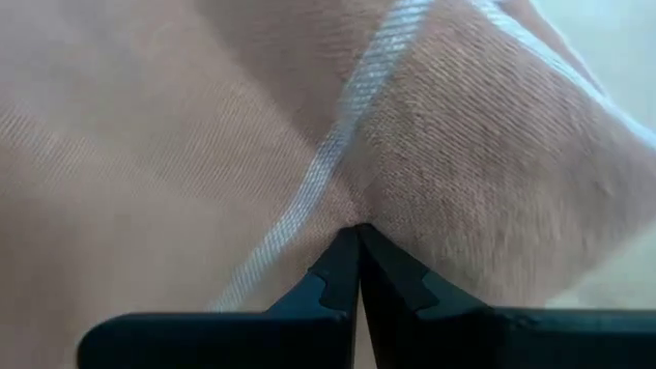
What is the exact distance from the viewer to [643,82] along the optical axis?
0.084 metres

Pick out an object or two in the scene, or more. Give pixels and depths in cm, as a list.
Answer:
- towel (205,154): 9.7 cm

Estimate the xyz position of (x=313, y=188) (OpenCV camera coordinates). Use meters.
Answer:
(-0.004, 0.001, 0.100)

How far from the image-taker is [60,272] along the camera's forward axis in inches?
4.40

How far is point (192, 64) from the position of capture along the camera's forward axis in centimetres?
9.1

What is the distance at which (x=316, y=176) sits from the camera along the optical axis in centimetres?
10.0

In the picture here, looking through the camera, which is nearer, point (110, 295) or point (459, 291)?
point (459, 291)

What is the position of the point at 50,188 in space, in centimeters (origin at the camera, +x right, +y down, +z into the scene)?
(-8.6, 0.1, 10.3)

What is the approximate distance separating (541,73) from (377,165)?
0.157 ft

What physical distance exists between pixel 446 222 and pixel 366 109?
40 millimetres

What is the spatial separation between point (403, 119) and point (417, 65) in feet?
0.046

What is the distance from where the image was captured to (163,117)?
3.74 inches

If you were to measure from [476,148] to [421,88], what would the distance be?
2.3cm

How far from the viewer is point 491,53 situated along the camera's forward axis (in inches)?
3.30

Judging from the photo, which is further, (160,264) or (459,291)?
(160,264)

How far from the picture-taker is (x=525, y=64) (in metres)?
0.084

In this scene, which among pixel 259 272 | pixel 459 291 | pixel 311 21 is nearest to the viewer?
pixel 459 291

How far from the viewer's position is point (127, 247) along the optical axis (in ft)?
0.353
